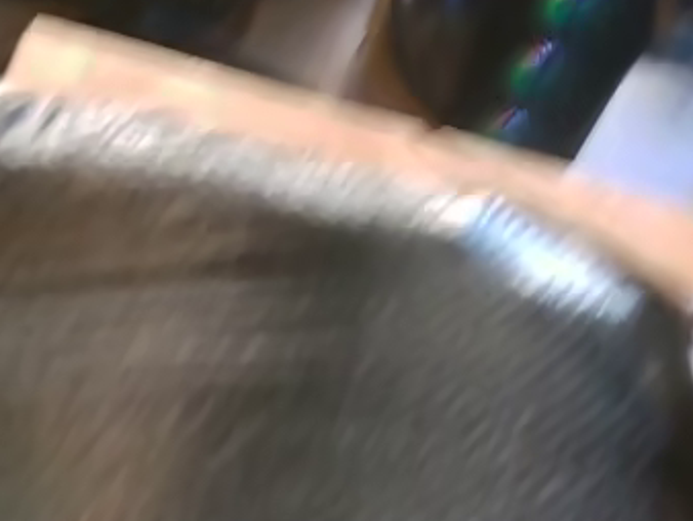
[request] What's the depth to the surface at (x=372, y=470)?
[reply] around 0.57 m
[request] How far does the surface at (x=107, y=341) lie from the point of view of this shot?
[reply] around 0.57 m
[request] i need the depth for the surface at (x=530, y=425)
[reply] around 0.62 m
